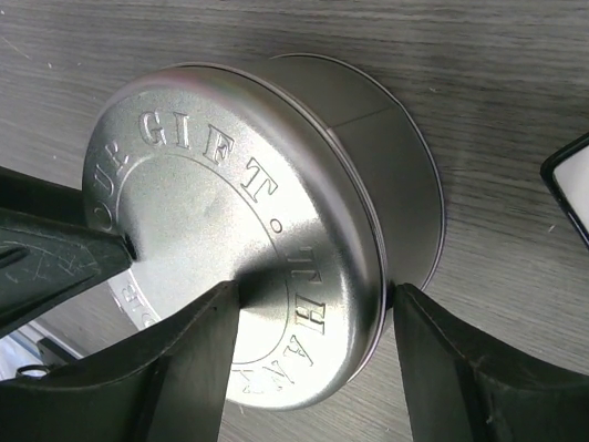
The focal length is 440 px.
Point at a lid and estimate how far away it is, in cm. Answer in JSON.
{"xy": [223, 187], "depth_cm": 13.8}
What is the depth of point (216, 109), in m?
0.128
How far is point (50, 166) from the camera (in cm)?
34.4
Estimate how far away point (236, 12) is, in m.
0.194
